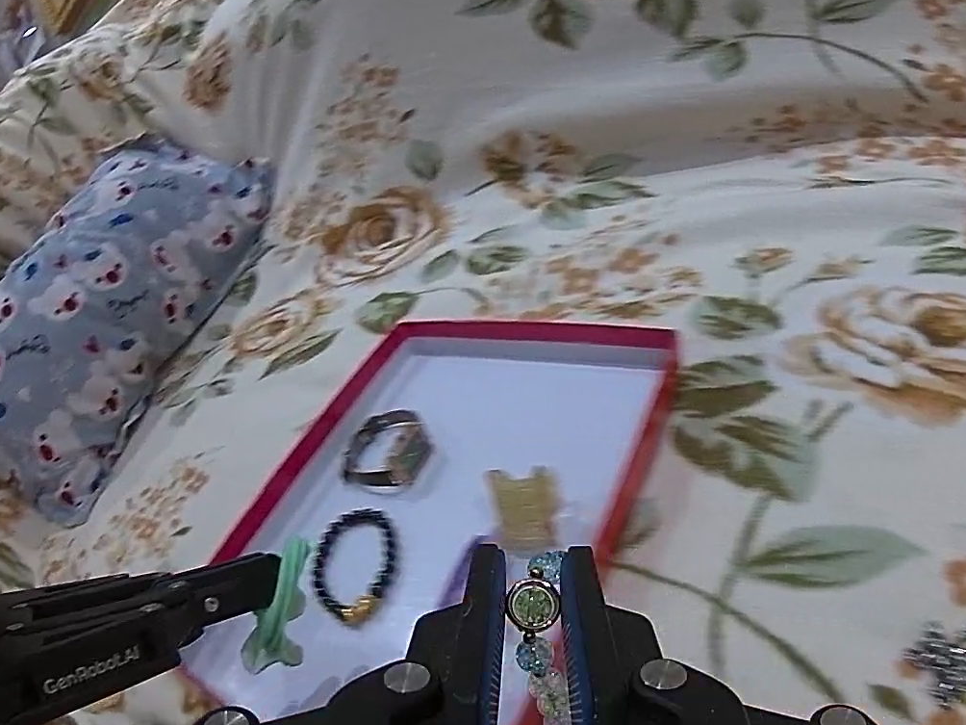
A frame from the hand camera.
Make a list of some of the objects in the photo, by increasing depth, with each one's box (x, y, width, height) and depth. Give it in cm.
black beaded bracelet: [312, 508, 86, 118], 28.1 cm
wristwatch: [343, 410, 90, 79], 34.7 cm

